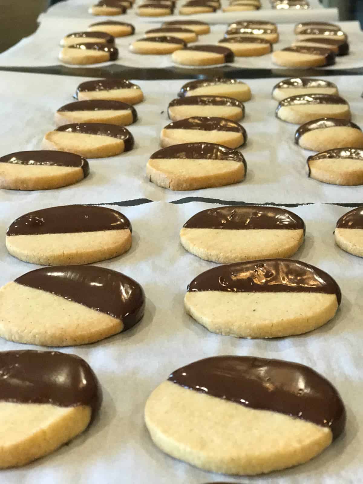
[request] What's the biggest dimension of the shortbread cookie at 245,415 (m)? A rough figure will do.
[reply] 0.07 m.
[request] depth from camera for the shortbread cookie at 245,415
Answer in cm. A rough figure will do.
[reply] 29 cm.
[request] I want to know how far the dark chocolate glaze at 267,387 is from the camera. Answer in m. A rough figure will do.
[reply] 0.30 m.
